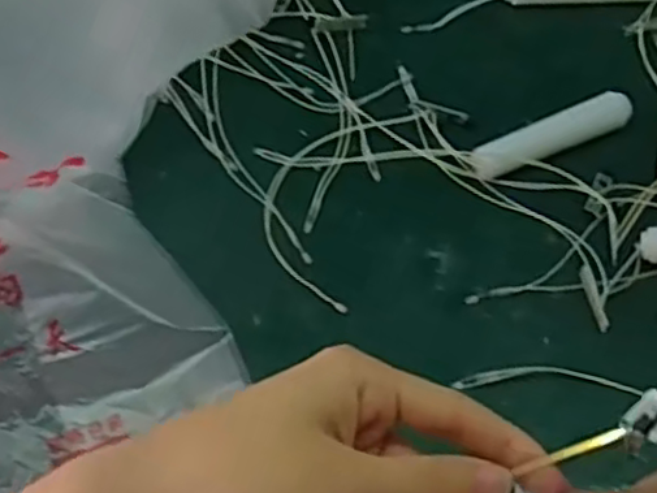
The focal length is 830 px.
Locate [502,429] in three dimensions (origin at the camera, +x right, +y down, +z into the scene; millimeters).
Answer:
(56, 59, 262)

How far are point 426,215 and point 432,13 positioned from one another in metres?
0.147

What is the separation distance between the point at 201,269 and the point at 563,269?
0.571ft

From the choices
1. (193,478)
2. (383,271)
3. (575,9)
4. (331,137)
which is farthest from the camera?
(575,9)

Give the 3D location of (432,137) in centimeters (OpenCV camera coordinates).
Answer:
(5.5, -5.7, 43.2)

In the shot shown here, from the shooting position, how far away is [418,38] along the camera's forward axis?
19.01 inches

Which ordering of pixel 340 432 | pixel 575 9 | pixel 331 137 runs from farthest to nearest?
pixel 575 9 > pixel 331 137 > pixel 340 432

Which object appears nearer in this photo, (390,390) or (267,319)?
(390,390)

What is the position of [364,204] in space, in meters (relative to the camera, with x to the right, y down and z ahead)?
(0.019, -0.021, 0.420)

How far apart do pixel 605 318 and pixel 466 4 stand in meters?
0.215

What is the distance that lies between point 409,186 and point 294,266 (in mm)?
74

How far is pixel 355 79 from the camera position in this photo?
46.5cm

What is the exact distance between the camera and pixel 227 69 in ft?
1.525

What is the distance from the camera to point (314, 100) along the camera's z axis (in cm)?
45.8

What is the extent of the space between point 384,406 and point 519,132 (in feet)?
0.707

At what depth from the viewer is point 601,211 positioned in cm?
40.6

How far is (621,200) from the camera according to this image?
0.408 metres

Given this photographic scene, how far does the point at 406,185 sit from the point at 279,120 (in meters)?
0.080

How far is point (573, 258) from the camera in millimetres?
395

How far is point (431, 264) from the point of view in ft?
1.312

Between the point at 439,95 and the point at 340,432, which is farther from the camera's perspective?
the point at 439,95

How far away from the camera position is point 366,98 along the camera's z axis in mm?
457
